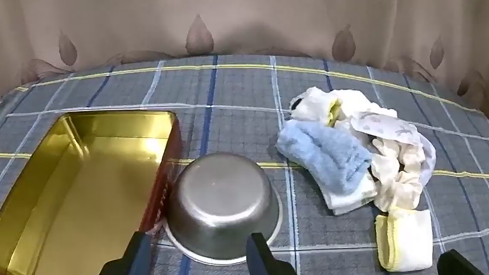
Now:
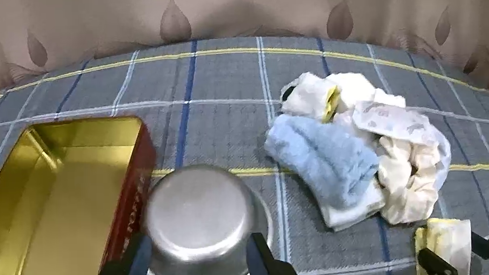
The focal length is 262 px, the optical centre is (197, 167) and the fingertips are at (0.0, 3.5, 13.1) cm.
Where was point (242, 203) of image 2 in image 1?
[260, 184]
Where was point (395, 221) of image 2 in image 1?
[386, 208]
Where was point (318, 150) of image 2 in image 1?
[322, 147]
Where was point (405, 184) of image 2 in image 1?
[394, 177]
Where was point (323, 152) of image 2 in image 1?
[325, 148]
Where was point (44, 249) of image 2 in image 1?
[68, 227]
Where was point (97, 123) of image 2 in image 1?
[132, 116]
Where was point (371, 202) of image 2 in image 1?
[365, 190]
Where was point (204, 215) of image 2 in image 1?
[229, 190]
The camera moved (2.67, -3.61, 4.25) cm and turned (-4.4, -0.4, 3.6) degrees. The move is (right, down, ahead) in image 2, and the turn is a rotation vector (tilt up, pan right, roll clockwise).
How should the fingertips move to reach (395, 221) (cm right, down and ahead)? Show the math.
In image 1: (386, 208)
Lens distortion: too large to triangulate
Estimated depth ≈ 19.4 cm
Right of the camera ≈ 18.9 cm
Down from the camera ≈ 5.2 cm
Offset = (right, down, depth) − fingertips = (18.9, 5.2, 19.4) − (0.0, 3.5, 13.1) = (18.9, 1.7, 6.3) cm
Between the fingers? no
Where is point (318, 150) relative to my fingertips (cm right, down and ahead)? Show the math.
In image 1: (322, 147)
Lens distortion: too large to triangulate
Estimated depth ≈ 21.7 cm
Right of the camera ≈ 10.9 cm
Down from the camera ≈ -1.5 cm
Offset = (right, down, depth) − fingertips = (10.9, -1.5, 21.7) − (0.0, 3.5, 13.1) = (10.9, -5.0, 8.6) cm
Between the fingers? no
